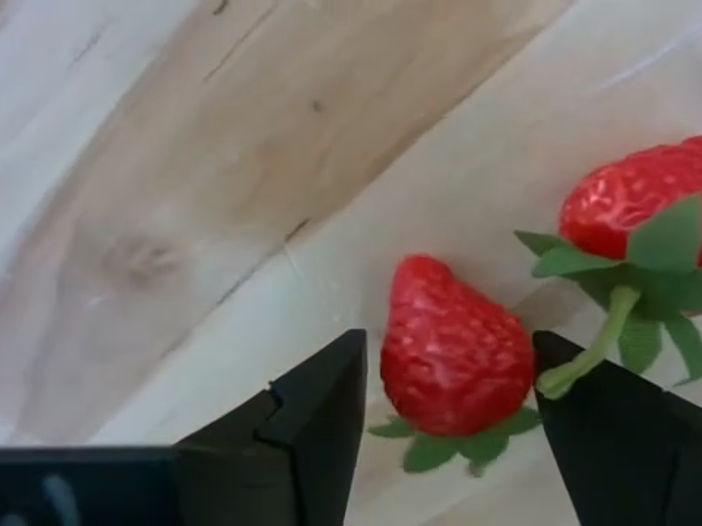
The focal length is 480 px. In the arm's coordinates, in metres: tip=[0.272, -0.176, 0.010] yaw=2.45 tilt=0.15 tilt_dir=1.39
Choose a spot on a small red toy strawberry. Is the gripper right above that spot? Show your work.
Small red toy strawberry: pixel (451, 355)
Going straight down, the gripper lands at: (451, 350)
Offset right in the picture ~ -0.003 m
Offset up in the picture ~ 0.013 m
Picture right, in the arm's axes = (cos(yaw), sin(yaw)) = (cos(2.45), sin(2.45)) = (-0.770, 0.638)
Picture up, in the arm's axes = (-sin(yaw), cos(yaw)) = (-0.638, -0.770)
Move = offset right * picture right + offset up * picture up = -0.003 * (-0.770, 0.638) + 0.013 * (-0.638, -0.770) = (-0.006, -0.012) m
Goal = tip + move = (0.272, -0.176) + (-0.006, -0.012) = (0.266, -0.188) m
Length of the move = sqrt((-0.006)**2 + (-0.012)**2) = 0.013 m
Lined up (within 0.02 m)? 0.013 < 0.02, so yes
